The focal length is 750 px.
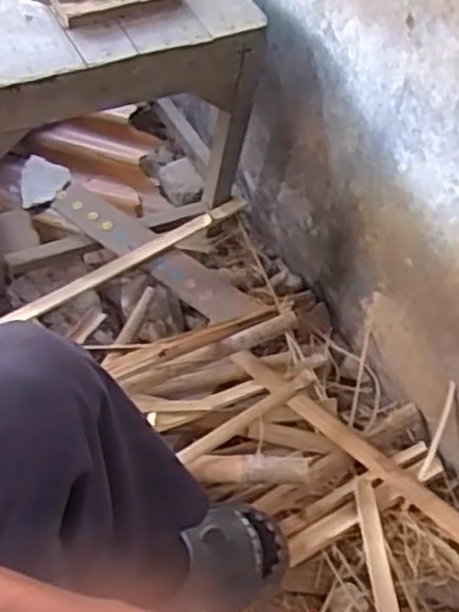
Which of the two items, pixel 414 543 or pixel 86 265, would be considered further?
pixel 86 265

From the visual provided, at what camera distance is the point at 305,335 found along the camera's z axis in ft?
3.839

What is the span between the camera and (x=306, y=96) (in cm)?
103.8

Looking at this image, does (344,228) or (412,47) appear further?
(344,228)

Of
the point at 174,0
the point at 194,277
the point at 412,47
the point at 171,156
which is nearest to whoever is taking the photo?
the point at 412,47

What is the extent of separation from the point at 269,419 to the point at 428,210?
364mm

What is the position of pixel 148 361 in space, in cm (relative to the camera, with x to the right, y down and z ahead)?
(-10.5, 7.1, 97.8)

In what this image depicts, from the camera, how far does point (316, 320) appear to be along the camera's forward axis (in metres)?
1.201

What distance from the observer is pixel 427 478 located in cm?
104.1

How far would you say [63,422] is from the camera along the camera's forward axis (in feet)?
1.578

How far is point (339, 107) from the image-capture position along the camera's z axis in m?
0.976

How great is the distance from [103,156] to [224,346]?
19.53 inches

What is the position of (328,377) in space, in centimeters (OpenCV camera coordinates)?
(14.6, 10.5, 113.8)

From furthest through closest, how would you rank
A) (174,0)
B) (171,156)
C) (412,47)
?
(171,156), (174,0), (412,47)

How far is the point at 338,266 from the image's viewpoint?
3.750 feet

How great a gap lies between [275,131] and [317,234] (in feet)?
0.553

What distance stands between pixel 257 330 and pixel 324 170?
0.804ft

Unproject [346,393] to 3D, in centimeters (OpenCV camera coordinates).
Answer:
(17.0, 12.6, 113.0)

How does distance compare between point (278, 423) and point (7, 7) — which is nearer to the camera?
point (7, 7)

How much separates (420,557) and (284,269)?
1.580 feet

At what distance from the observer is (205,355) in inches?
40.70

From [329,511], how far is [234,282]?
37.7 cm

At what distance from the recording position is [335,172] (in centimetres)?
104.7
